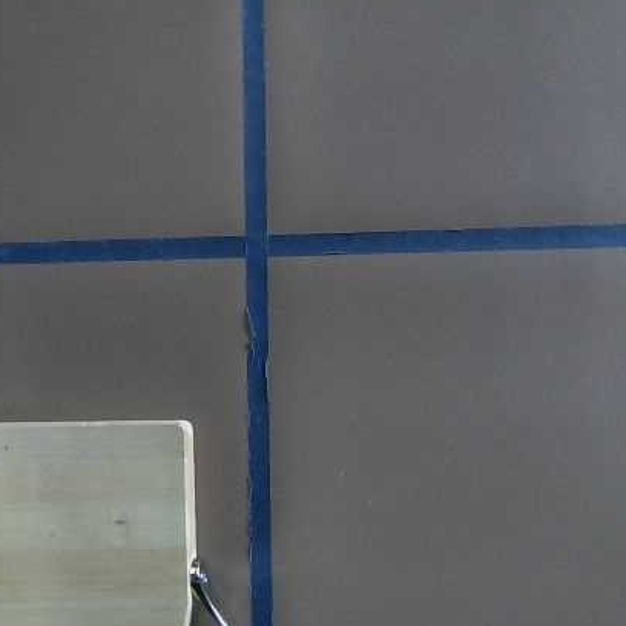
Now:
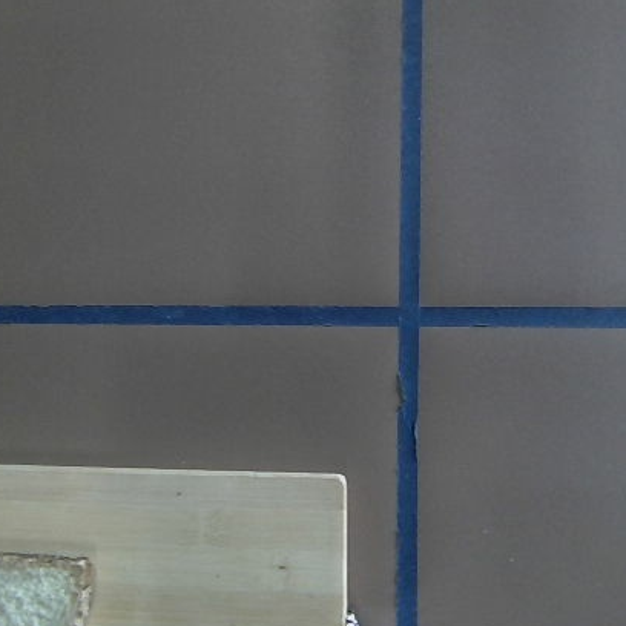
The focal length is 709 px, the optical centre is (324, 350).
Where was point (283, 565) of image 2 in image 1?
[121, 520]
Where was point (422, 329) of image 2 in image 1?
[271, 259]
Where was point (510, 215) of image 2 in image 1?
[362, 131]
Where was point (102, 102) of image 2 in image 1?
out of view
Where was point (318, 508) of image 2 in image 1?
[156, 457]
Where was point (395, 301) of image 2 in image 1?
[240, 229]
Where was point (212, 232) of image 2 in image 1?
[38, 159]
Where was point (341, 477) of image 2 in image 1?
[183, 424]
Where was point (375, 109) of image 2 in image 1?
[213, 17]
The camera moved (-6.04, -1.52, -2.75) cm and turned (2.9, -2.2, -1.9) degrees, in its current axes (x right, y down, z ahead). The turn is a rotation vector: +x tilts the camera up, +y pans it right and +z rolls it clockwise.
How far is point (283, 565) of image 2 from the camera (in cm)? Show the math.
In image 1: (121, 520)
Lens distortion: small
Without the rotation = (121, 520) rotated by (-2.9, 2.2, 1.9) degrees = (142, 550)
Disparity in x = 142 - 283 = -141 px
Pixels from centre = 142 - 324 = -182 px
Depth = (focal length * move right - pixels from centre * move ahead) / disparity = (709 * (-6.04) - (-182) * (-2.75)) / (-141) = (-4282.36 - 500.5) / (-141) = -4782.86 / (-141) = 33.9 cm
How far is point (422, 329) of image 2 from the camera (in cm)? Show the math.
In image 1: (271, 259)
Lens distortion: small
Without the rotation = (271, 259) rotated by (-2.9, 2.2, 1.9) degrees = (301, 294)
Disparity in x = 301 - 422 = -121 px
Pixels from centre = 301 - 324 = -23 px
Depth = (focal length * move right - pixels from centre * move ahead) / disparity = (709 * (-6.04) - (-23) * (-2.75)) / (-121) = (-4282.36 - 63.25) / (-121) = -4345.61 / (-121) = 35.9 cm
